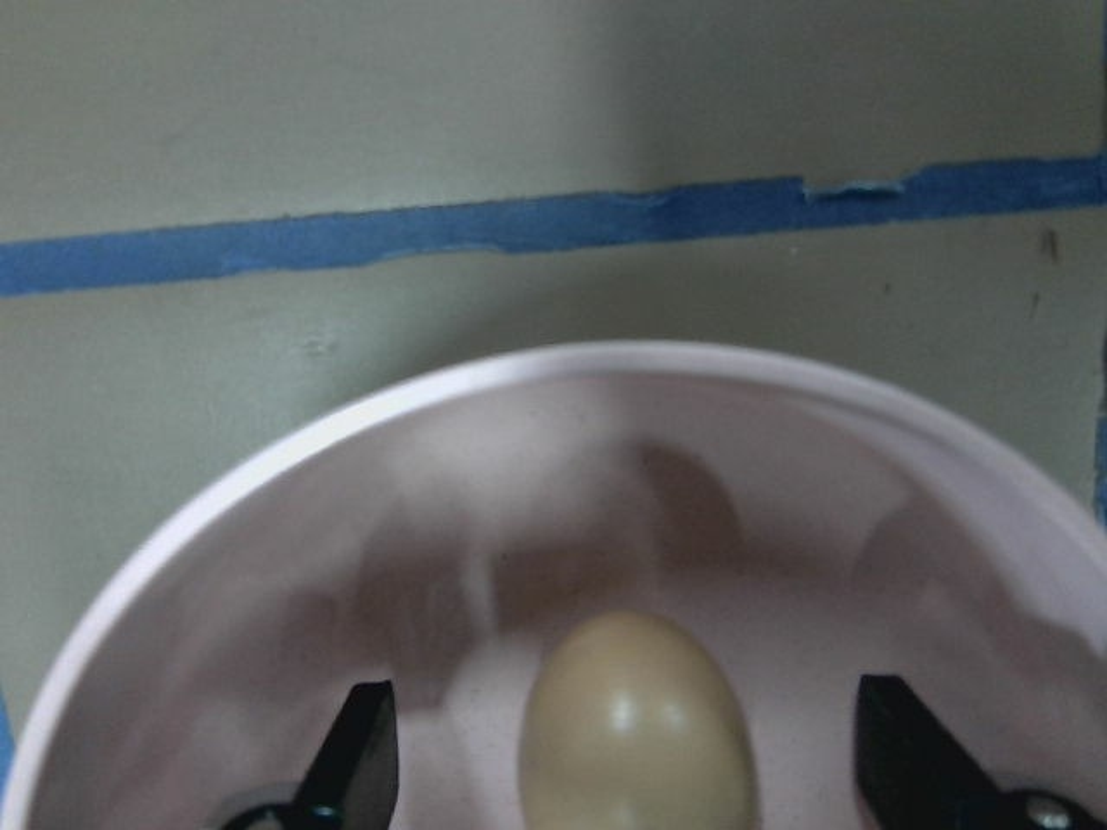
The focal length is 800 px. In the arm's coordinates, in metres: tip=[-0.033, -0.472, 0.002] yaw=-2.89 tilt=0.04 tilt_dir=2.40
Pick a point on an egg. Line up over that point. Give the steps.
Egg: pixel (639, 708)
Going straight down, the gripper lands at: (620, 705)
Gap right in the picture ≈ 0.003 m
Gap up in the picture ≈ 0.003 m
Picture right, in the arm's axes = (cos(yaw), sin(yaw)) = (cos(-2.89), sin(-2.89)) = (-0.969, -0.249)
Picture up, in the arm's axes = (-sin(yaw), cos(yaw)) = (0.249, -0.969)
Move = gap right × picture right + gap up × picture up = 0.003 × (-0.969, -0.249) + 0.003 × (0.249, -0.969) = (-0.002, -0.004) m
New position = tip + move = (-0.033, -0.472) + (-0.002, -0.004) = (-0.035, -0.476) m
Distance to move = √((-0.002)² + (-0.004)²) = 0.004 m
Lined up before moving (within 0.02 m)? 0.004 < 0.02, so yes
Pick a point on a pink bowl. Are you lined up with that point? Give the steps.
Pink bowl: pixel (519, 370)
Going straight down, the gripper lands at: (620, 705)
Gap right in the picture ≈ -0.019 m
Gap up in the picture ≈ 0.068 m
Picture right, in the arm's axes = (cos(yaw), sin(yaw)) = (cos(-2.89), sin(-2.89)) = (-0.969, -0.249)
Picture up, in the arm's axes = (-sin(yaw), cos(yaw)) = (0.249, -0.969)
Move = gap right × picture right + gap up × picture up = -0.019 × (-0.969, -0.249) + 0.068 × (0.249, -0.969) = (0.035, -0.061) m
New position = tip + move = (-0.033, -0.472) + (0.035, -0.061) = (0.002, -0.533) m
Distance to move = √(0.035² + (-0.061)²) = 0.070 m
Lined up (within 0.02 m)? 0.070 ≥ 0.02, so no
